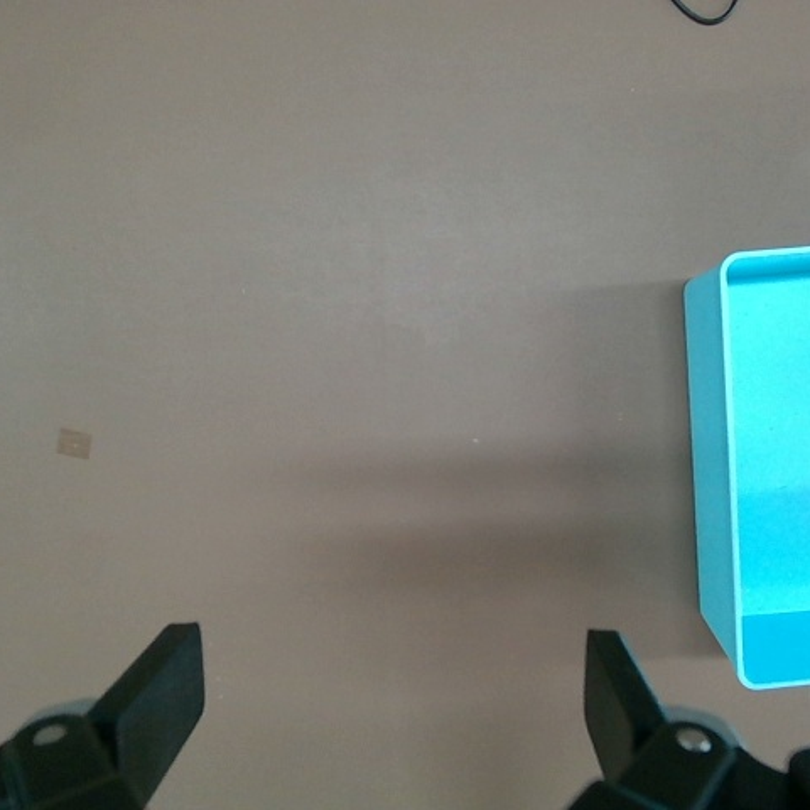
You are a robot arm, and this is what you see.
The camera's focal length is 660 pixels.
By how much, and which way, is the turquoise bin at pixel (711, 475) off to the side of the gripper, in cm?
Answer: 22.7 cm to the right
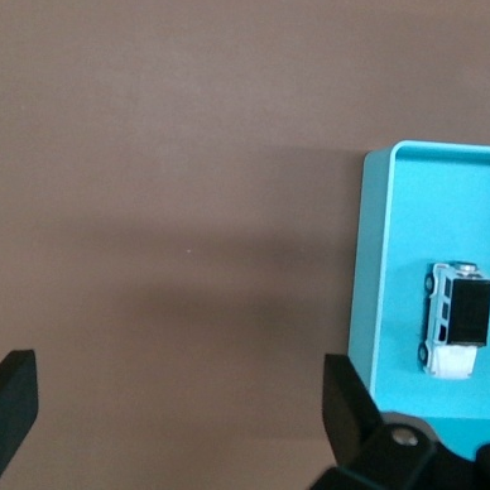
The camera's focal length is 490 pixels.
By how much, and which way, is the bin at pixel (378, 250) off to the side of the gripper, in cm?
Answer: 16.7 cm to the right
